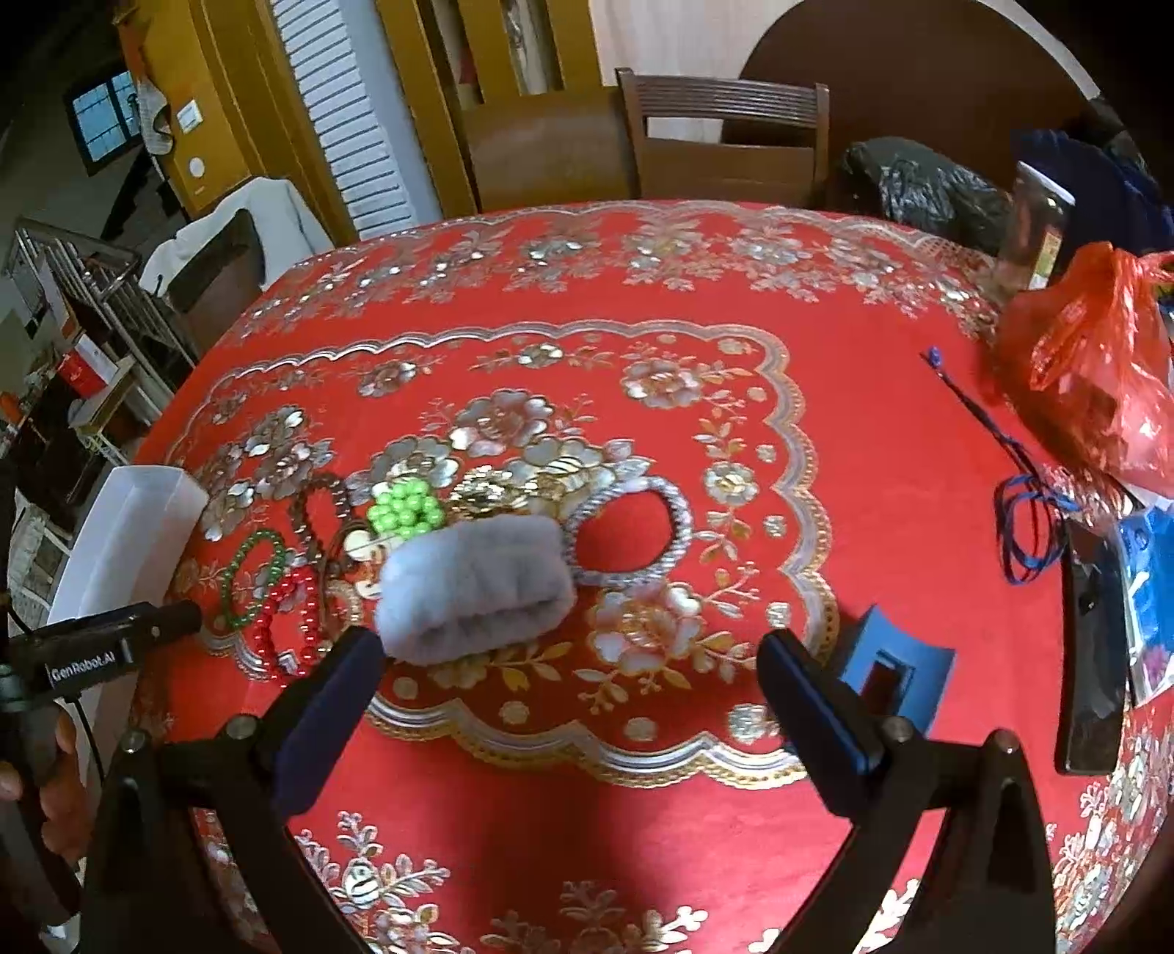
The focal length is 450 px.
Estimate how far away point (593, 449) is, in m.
0.240
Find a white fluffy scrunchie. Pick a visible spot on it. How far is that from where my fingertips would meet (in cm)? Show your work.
Where the fingertips would meet: pixel (571, 625), depth ~ 12.9 cm
White fluffy scrunchie: pixel (467, 588), depth ~ 16.5 cm
Ahead = object depth - fingertip depth = 16.5 - 12.9 = 3.6 cm
Right of the fingertips ~ -3.9 cm
Down from the fingertips ~ -0.4 cm
Distance = sqrt(ahead**2 + right**2 + down**2) = sqrt(3.6**2 + (-3.9)**2 + (-0.4)**2) = 5.3 cm
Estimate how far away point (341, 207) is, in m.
0.885
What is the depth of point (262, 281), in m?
0.791
